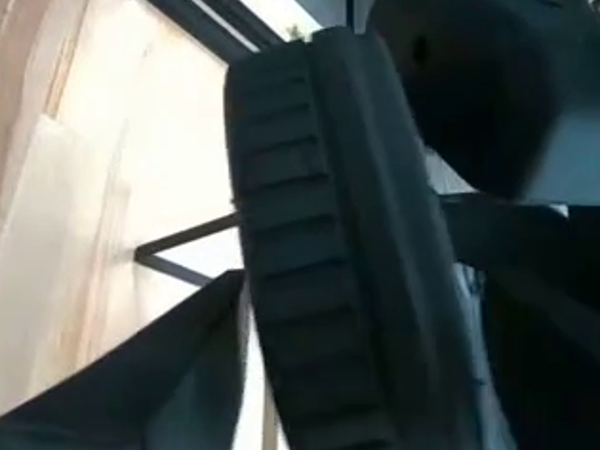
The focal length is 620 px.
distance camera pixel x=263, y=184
8.7 cm
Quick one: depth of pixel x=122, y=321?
46.0 cm
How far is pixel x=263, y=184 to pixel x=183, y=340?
2.4 cm
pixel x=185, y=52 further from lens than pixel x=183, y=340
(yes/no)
Yes
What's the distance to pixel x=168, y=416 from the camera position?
6.4 cm
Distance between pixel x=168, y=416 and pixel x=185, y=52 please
57.6 cm
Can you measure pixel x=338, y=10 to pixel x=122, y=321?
280.1 cm
